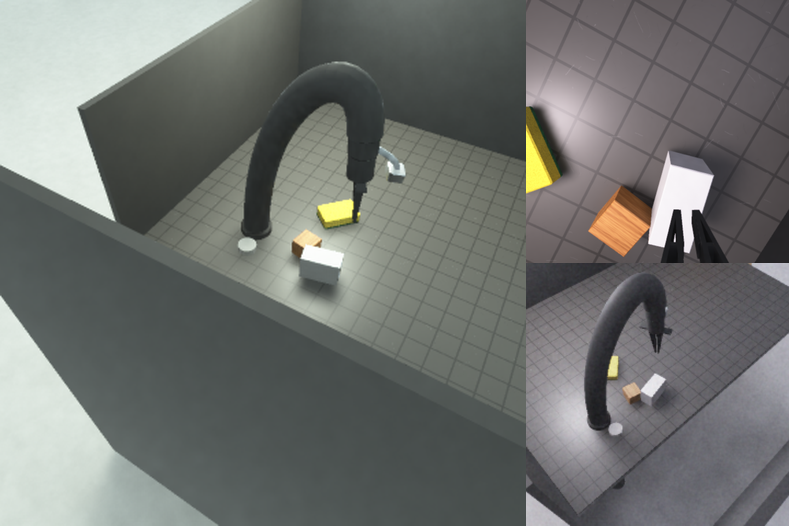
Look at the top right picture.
Along the gripper's pointing direction, how far is the fingertip plane from the block @ x=679, y=194?
A: 0.501 m B: 0.243 m C: 1.031 m D: 0.118 m
D

